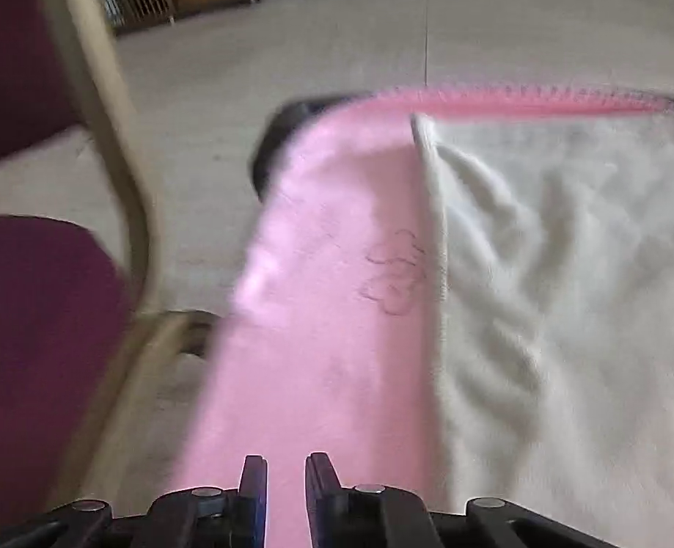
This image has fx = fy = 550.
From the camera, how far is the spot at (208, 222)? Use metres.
0.973
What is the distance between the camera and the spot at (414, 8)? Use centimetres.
156.4
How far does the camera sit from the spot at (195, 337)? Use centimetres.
30.2
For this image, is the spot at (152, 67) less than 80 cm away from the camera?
No
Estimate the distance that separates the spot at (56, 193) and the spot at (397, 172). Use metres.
1.129
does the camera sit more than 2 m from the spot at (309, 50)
No
